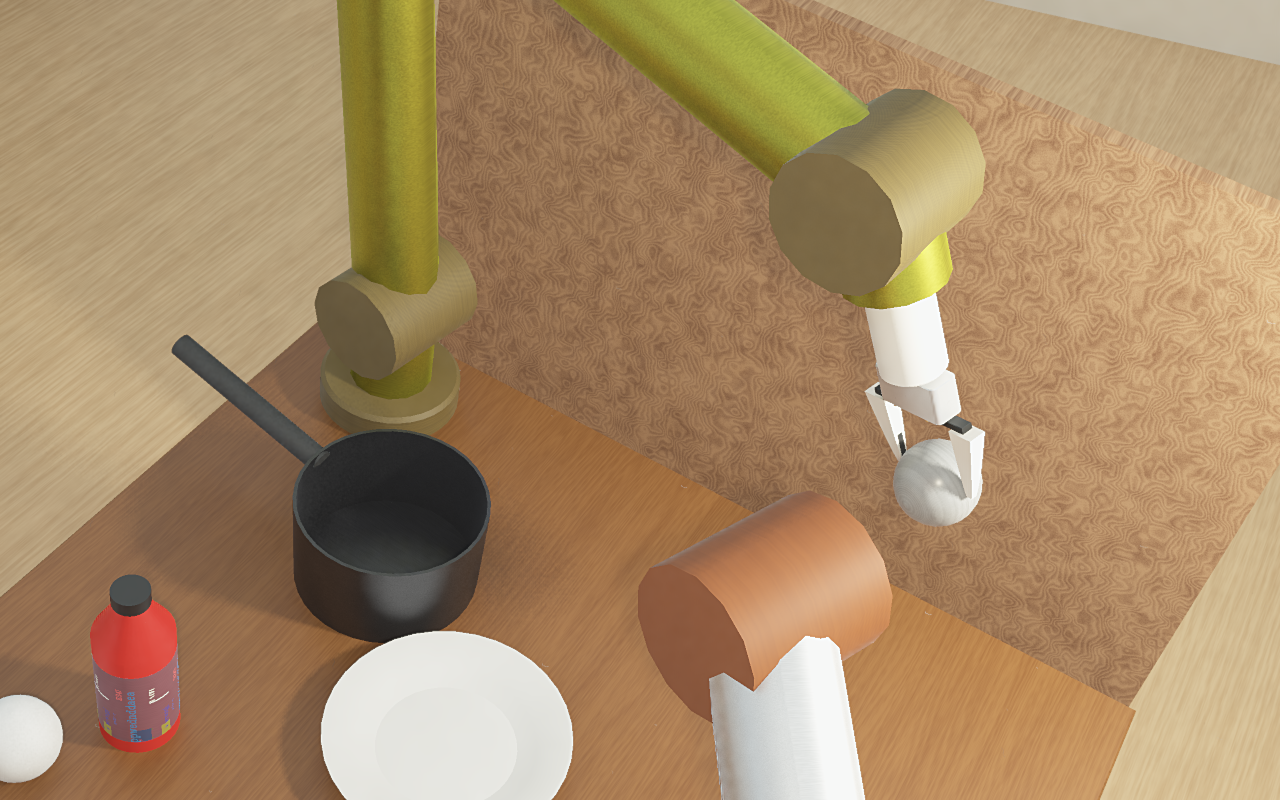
The real-world distance between the ball at pixel [932, 484] and the bottle at pixel [135, 668] is approximately 0.6 m.
